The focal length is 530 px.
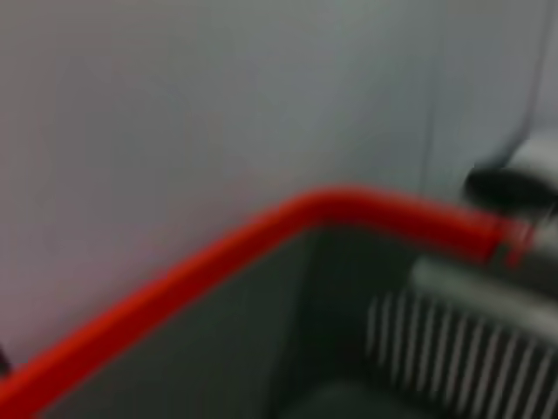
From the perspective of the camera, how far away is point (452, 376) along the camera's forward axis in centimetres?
36.5

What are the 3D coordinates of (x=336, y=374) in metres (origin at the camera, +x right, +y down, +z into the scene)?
(0.051, 0.129, 0.425)

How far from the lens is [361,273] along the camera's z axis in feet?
1.191

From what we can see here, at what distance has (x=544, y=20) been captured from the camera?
72.7 cm

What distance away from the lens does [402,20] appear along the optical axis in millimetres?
426

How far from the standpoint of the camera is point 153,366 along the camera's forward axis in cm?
29.4

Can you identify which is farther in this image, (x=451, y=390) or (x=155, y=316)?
(x=451, y=390)

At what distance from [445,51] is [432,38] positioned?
3.7 centimetres

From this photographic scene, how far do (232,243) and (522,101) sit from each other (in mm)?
598

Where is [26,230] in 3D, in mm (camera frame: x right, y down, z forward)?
(-112, 8, 243)

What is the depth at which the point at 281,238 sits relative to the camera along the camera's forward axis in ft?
1.115

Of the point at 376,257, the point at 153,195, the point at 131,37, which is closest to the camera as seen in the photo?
the point at 131,37

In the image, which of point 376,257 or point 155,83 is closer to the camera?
point 155,83

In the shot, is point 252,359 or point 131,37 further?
point 252,359

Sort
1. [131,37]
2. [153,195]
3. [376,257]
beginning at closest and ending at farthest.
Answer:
1. [131,37]
2. [153,195]
3. [376,257]

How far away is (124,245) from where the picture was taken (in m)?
0.288

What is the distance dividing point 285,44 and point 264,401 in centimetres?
25.3

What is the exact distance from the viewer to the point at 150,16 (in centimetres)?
25.4

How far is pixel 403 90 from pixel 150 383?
12.50 inches

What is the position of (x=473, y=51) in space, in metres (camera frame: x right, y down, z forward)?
(0.211, -0.170, 0.566)

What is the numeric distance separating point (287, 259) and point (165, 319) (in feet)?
0.315

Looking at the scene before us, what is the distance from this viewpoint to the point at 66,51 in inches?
9.05

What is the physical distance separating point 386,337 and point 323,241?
0.287ft
